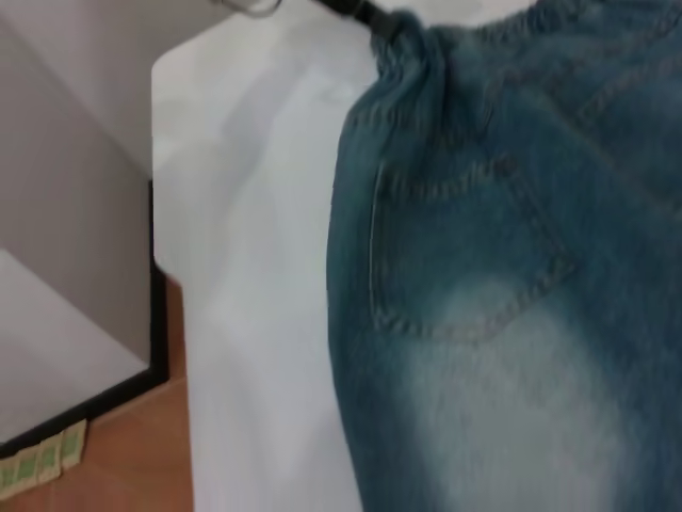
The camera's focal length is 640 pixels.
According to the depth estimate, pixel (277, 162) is 0.550 metres from the camera.
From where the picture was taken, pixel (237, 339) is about 0.434 metres away.
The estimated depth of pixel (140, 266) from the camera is 1.683 metres.
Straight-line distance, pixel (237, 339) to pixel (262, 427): 0.074 metres.
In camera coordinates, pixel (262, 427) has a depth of 0.379 metres.
